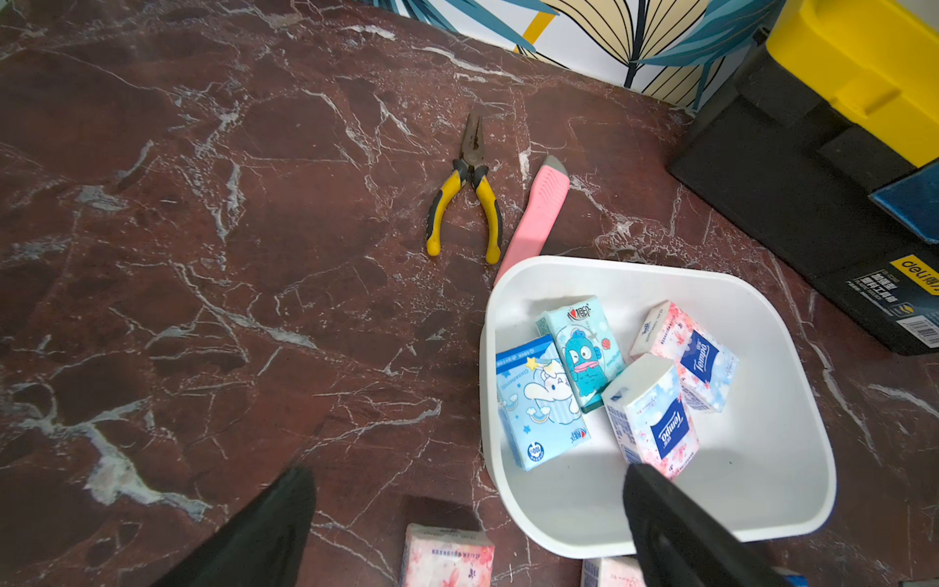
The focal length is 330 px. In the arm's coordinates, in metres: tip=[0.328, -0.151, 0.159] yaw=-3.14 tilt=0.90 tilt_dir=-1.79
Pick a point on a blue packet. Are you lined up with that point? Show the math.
Blue packet: pixel (539, 408)
Spot straight below the gripper: (412, 458)
Offset right in the image ≈ 0.080 m
Offset up in the image ≈ 0.029 m
Image right, in the arm's axes = (cos(yaw), sin(yaw)) = (cos(-3.14), sin(-3.14)) = (-1.000, -0.002)
Image up, in the arm's axes = (-sin(yaw), cos(yaw)) = (0.002, -1.000)
Move = offset right × image right + offset up × image up = 0.080 × (-1.000, -0.002) + 0.029 × (0.002, -1.000) = (-0.080, -0.029) m
Goal = tip + move = (0.328, -0.151) + (-0.080, -0.029) = (0.248, -0.180) m
Distance to move = √((-0.080)² + (-0.029)²) = 0.085 m
Lined up (within 0.02 m)? 0.085 ≥ 0.02, so no
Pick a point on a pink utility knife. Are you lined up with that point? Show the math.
Pink utility knife: pixel (552, 182)
Spot straight below the gripper: (412, 458)
Offset right in the image ≈ 0.118 m
Offset up in the image ≈ 0.229 m
Image right, in the arm's axes = (cos(yaw), sin(yaw)) = (cos(-3.14), sin(-3.14)) = (-1.000, -0.002)
Image up, in the arm's axes = (-sin(yaw), cos(yaw)) = (0.002, -1.000)
Move = offset right × image right + offset up × image up = 0.118 × (-1.000, -0.002) + 0.229 × (0.002, -1.000) = (-0.118, -0.229) m
Goal = tip + move = (0.328, -0.151) + (-0.118, -0.229) = (0.210, -0.380) m
Distance to move = √((-0.118)² + (-0.229)²) = 0.258 m
Lined up (within 0.02 m)? 0.258 ≥ 0.02, so no
